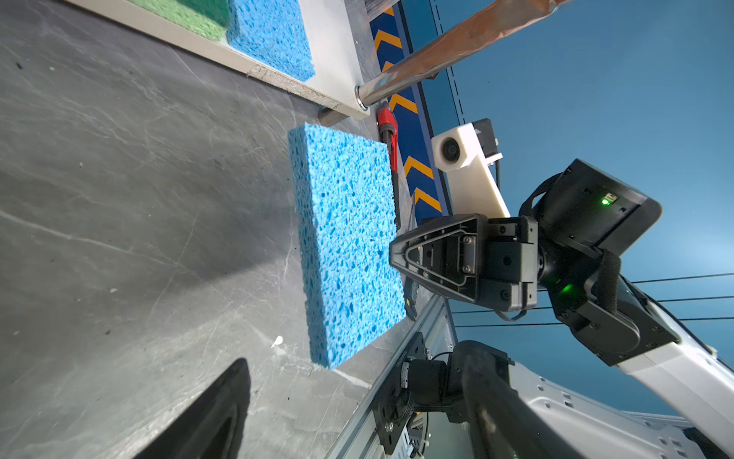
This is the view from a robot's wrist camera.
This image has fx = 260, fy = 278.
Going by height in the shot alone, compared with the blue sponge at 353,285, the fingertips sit lower.
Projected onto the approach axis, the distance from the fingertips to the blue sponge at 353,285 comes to 6.1 centimeters.
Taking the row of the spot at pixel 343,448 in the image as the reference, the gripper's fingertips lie above it.
